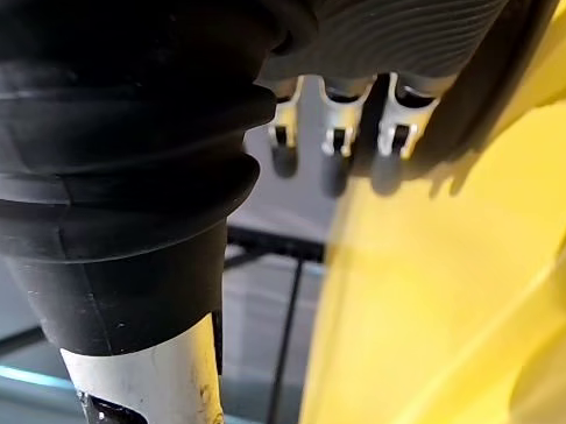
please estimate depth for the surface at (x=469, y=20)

Roughly 8.1 centimetres.

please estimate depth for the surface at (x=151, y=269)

Roughly 7.0 centimetres.

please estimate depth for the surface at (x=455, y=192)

Roughly 16.3 centimetres.

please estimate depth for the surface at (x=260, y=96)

Roughly 6.6 centimetres.

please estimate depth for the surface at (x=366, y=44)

Roughly 8.4 centimetres.

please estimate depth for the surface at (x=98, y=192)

Roughly 5.9 centimetres.

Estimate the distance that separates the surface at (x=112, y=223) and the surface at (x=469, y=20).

Roughly 8.8 centimetres.

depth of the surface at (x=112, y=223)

Roughly 6.0 centimetres.

